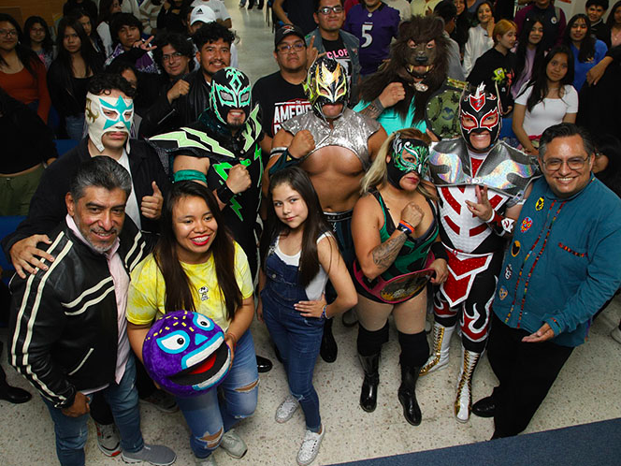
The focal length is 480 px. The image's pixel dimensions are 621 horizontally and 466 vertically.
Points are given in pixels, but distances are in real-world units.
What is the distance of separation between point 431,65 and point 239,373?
230 centimetres

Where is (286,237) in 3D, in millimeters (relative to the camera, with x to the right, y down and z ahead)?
(-116, 20, 2303)

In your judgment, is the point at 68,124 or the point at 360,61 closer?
the point at 68,124

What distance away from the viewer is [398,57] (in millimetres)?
3240

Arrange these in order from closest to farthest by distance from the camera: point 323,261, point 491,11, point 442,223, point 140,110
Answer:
point 323,261 → point 442,223 → point 140,110 → point 491,11

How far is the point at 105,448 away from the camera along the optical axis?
2517 mm

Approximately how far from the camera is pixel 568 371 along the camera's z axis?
125 inches

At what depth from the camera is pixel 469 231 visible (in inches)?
102

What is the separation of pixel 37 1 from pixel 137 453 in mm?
8503

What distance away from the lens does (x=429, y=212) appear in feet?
8.15

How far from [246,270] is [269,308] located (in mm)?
379

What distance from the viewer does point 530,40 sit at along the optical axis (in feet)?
16.3

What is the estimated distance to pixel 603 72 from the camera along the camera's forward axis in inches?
175

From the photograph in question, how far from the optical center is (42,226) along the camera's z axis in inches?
83.7

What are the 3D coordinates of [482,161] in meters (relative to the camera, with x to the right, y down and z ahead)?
(0.89, -0.37, 2.50)

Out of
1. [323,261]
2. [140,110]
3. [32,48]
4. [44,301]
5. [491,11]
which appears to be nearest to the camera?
[44,301]

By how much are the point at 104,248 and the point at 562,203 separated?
200 centimetres

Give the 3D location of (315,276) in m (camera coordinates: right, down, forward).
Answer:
(0.02, 0.21, 2.29)

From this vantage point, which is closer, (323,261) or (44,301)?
(44,301)

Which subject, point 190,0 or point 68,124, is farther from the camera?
point 190,0

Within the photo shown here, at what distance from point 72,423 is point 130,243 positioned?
0.83 m

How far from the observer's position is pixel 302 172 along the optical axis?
2203mm

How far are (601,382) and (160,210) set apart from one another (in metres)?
2.92
